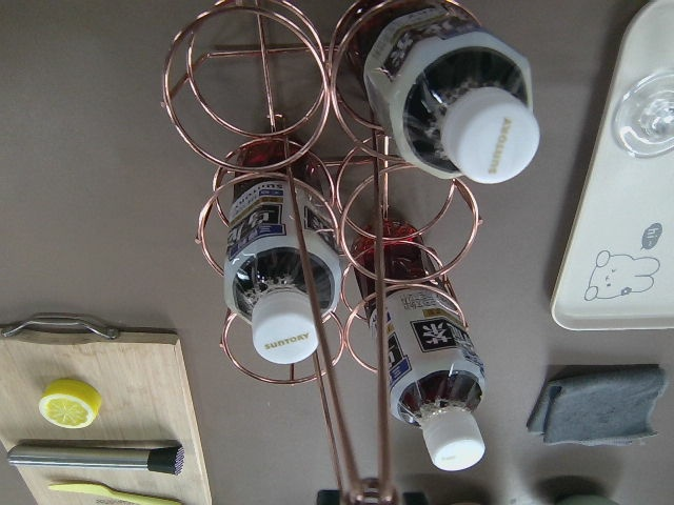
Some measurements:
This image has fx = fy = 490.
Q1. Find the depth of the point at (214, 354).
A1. About 523 millimetres from the camera.

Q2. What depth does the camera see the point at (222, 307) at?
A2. Around 487 millimetres.

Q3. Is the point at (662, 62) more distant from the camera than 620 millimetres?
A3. No.

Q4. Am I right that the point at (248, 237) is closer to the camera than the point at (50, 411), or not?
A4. Yes.

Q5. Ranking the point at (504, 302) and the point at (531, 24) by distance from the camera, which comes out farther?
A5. The point at (504, 302) sits farther back.

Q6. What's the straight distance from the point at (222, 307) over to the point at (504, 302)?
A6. The distance is about 280 millimetres.

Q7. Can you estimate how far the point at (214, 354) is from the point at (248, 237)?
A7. It comes to 288 millimetres.

